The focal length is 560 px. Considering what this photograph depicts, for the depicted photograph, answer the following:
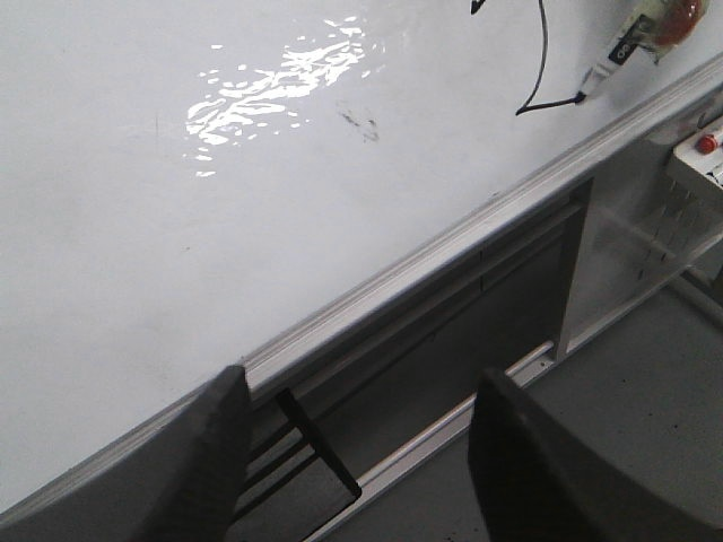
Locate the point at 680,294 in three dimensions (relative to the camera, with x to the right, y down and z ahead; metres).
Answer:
(0.697, 0.100, 1.230)

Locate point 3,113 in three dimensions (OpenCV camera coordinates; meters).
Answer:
(-0.156, -0.059, 0.246)

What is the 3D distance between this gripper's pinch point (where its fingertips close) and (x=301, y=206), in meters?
0.19

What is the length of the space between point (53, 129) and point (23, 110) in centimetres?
1.4

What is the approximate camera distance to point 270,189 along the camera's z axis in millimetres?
291

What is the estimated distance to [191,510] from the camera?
7.6cm

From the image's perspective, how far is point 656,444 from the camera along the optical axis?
106.0 centimetres

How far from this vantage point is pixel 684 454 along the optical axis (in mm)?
1041

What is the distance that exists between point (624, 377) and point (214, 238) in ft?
3.57

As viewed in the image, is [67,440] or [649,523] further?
[67,440]

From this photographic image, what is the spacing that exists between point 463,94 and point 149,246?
19.0 cm

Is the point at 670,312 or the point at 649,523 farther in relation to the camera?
the point at 670,312

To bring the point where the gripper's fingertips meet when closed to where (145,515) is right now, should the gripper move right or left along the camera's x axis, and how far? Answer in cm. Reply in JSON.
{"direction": "left", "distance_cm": 2.4}

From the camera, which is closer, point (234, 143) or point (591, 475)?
point (591, 475)

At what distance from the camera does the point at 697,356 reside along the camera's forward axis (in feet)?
3.77

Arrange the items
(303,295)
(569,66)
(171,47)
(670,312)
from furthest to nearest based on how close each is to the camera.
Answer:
(670,312)
(569,66)
(303,295)
(171,47)

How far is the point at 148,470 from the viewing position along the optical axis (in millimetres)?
74

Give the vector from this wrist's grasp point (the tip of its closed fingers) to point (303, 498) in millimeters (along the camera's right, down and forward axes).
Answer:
(-56, 207, 421)

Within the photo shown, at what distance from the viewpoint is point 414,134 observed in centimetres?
31.3

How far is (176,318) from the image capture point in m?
0.29

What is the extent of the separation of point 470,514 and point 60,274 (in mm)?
931

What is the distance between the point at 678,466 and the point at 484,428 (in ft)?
3.74

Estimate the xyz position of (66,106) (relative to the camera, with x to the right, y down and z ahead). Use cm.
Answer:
(-13.3, -6.4, 25.3)

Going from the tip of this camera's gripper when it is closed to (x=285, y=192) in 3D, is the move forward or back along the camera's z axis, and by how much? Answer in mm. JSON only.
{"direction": "forward", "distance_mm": 178}

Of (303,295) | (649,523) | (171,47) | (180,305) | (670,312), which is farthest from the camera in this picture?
(670,312)

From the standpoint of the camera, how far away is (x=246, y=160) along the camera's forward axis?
0.933 feet

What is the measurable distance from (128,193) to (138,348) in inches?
3.08
